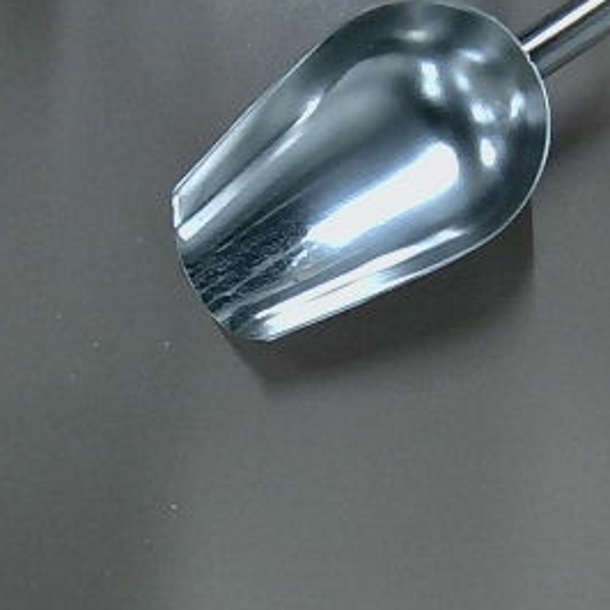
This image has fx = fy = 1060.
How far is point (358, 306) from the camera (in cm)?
41.0
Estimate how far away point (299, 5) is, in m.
0.428
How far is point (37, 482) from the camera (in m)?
0.405
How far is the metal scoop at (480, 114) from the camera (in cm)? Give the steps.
True span ≈ 8.1 cm
Opposite edges: (424, 1), (524, 200)
Span in pixels = √((524 − 424)² + (200 − 1)²) = 223 px
Distance from the camera = focal length × true span ÷ span in pixels = 1060 × 8.1 ÷ 223 = 38.5 cm
